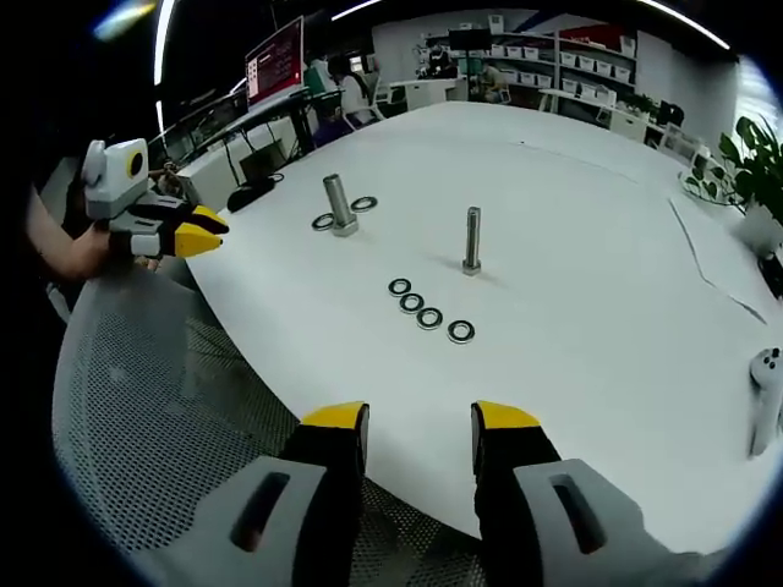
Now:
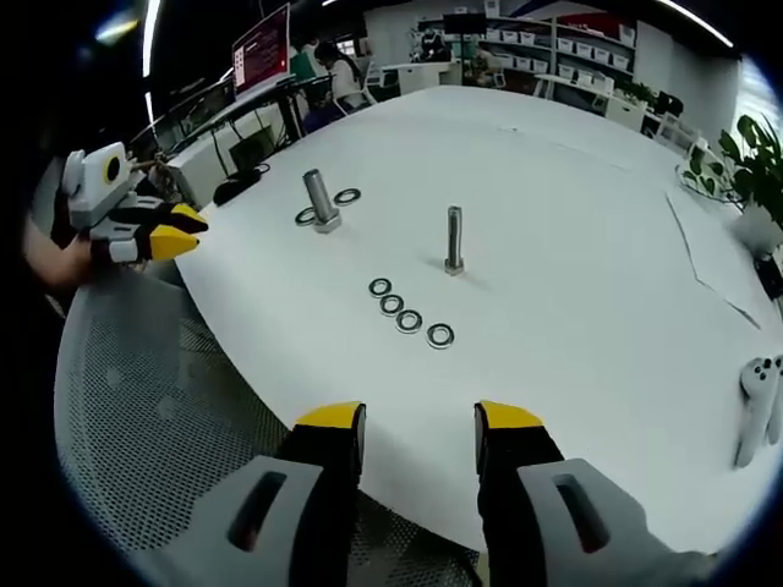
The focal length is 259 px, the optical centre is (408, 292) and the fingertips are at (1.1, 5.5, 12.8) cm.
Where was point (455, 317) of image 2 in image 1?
[474, 314]
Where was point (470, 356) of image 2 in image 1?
[489, 351]
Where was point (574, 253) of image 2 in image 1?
[585, 256]
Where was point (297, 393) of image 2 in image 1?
[311, 388]
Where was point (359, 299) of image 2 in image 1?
[376, 299]
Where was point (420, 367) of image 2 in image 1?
[436, 363]
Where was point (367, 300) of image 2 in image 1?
[386, 299]
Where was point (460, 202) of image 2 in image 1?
[477, 204]
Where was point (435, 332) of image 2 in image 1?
[455, 328]
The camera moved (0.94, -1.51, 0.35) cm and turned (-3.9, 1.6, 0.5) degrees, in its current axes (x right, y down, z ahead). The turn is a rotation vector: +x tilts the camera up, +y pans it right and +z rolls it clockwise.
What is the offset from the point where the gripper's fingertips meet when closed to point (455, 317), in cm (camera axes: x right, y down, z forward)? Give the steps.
Match in image 1: (474, 314)
Lens distortion: small
With the camera's turn undone = (474, 314) rotated by (3.9, -1.6, -0.5) degrees = (466, 296)
Parallax in y = 296 − 317 = -21 px
Pixels from centre = 296 − 292 = 4 px
Depth = (focal length × move down − pixels from centre × move ahead) / parallax = (259 × (-1.51) − 4 × 0.35) / (-21) = (-391.09 − 1.4) / (-21) = -392.49 / (-21) = 18.7 cm
Right of the camera = (x − centre x) × depth / focal length = (455 − 408) × 18.7 / 259 = 3.4 cm
Down from the camera = (y − centre y) × depth / focal length = (317 − 292) × 18.7 / 259 = 1.8 cm
Offset = (right, down, depth) − fingertips = (3.4, 1.8, 18.7) − (1.1, 5.5, 12.8) = (2.3, -3.7, 5.9) cm
Is that point where the fingertips would close? no
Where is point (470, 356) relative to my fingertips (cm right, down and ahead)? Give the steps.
Match in image 1: (489, 351)
Lens distortion: small
With the camera's turn undone = (489, 351) rotated by (3.9, -1.6, -0.5) degrees = (481, 332)
Parallax in y = 332 − 356 = -24 px
Pixels from centre = 332 − 292 = 40 px
Depth = (focal length × move down − pixels from centre × move ahead) / parallax = (259 × (-1.51) − 40 × 0.35) / (-24) = (-391.09 − 14) / (-24) = -405.09 / (-24) = 16.9 cm
Right of the camera ≈ 4.2 cm
Down from the camera ≈ 4.4 cm
Offset = (right, down, depth) − fingertips = (4.2, 4.4, 16.9) − (1.1, 5.5, 12.8) = (3.1, -1.1, 4.1) cm
Is that point where the fingertips would close? no
